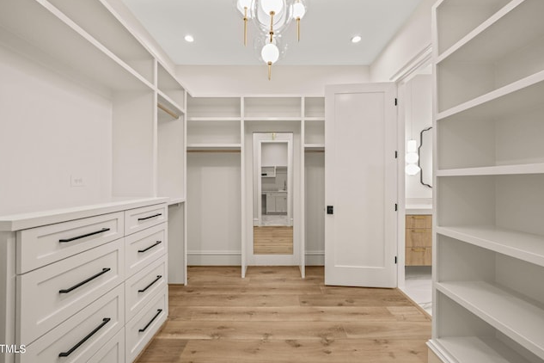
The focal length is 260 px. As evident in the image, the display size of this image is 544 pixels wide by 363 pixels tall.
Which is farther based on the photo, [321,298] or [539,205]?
[321,298]

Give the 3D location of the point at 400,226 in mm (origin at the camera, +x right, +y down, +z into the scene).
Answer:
(1419, 497, 2862)

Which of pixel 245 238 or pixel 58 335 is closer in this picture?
pixel 58 335

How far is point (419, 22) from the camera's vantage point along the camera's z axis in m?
2.41

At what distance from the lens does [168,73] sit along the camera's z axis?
253cm

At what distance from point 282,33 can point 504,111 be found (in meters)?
1.57

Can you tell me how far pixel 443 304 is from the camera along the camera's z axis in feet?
5.16

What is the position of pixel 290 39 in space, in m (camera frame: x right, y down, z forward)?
(0.22, -1.66, 3.03)

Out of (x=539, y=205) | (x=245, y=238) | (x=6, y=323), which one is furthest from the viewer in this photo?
(x=245, y=238)

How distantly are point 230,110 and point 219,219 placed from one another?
1.53 m

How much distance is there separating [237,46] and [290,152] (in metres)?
1.47

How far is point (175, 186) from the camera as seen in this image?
2980 mm

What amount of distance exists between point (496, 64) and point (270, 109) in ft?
8.13

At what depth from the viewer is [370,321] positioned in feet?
7.23

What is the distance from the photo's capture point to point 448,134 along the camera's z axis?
5.18ft

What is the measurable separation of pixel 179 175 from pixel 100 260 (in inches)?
66.4

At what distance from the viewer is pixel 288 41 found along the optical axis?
121 inches

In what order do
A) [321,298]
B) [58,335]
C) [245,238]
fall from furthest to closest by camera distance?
1. [245,238]
2. [321,298]
3. [58,335]

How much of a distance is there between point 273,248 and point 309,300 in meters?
1.14

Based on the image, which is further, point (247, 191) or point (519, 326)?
point (247, 191)

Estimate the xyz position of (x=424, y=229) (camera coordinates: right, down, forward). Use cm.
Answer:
(186, 58, 316)

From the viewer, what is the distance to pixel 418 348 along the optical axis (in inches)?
72.7

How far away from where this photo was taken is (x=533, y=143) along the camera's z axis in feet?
4.50
